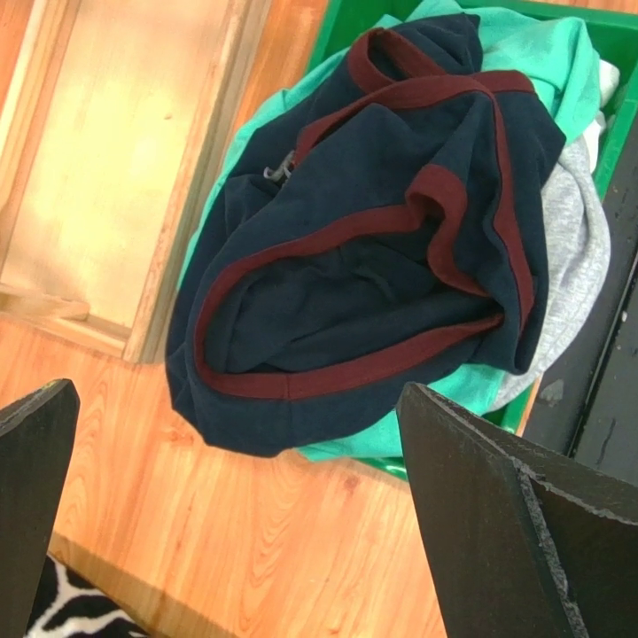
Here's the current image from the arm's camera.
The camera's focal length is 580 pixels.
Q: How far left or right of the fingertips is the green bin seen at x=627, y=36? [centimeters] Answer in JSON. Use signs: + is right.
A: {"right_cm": 27.6}
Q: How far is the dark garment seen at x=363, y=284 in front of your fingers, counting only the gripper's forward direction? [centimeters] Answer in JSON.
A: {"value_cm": 17.5}
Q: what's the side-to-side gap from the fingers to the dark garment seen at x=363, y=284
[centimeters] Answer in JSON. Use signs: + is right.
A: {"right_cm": 7.8}
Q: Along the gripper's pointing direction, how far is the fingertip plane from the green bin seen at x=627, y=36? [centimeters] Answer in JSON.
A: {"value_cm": 34.2}
